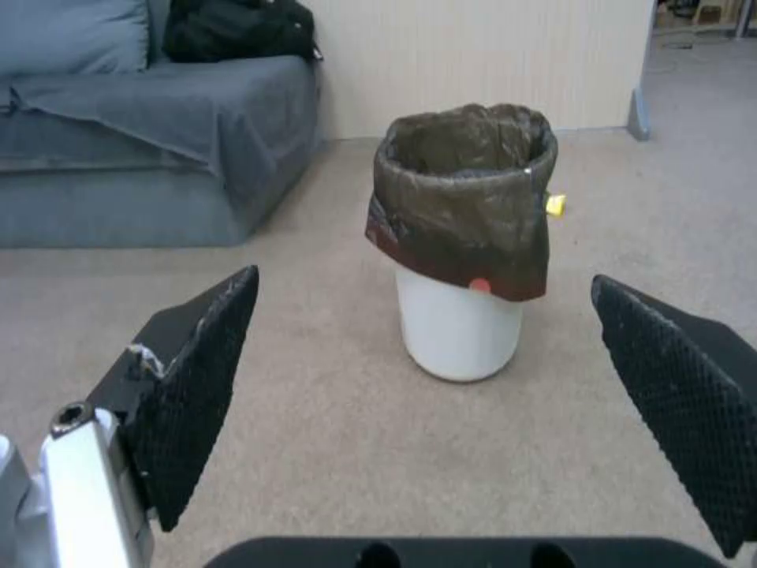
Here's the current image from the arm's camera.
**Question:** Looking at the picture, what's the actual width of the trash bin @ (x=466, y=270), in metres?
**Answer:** 0.255

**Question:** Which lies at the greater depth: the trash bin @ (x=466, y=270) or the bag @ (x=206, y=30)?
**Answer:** bag

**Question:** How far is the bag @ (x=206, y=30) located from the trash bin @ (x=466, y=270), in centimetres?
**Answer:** 120.4

